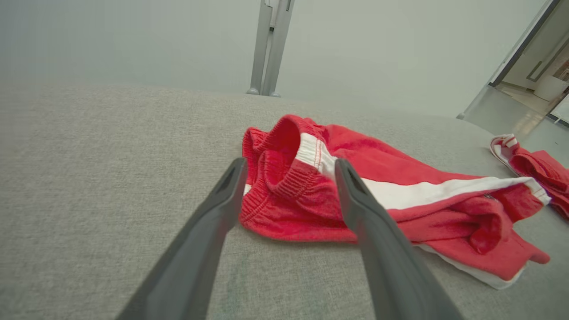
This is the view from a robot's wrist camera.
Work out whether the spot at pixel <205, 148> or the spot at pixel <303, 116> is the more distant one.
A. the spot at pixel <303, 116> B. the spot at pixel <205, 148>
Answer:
A.
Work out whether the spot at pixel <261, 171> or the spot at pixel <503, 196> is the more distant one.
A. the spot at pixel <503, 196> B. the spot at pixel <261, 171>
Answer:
A.
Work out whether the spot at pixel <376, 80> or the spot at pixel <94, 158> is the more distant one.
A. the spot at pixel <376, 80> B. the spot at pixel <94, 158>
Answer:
A.
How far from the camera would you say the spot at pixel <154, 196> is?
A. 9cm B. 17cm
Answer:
B.
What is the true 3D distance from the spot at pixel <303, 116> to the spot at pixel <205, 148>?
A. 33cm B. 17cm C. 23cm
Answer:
B.
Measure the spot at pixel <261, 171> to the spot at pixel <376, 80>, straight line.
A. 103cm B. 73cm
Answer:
B.
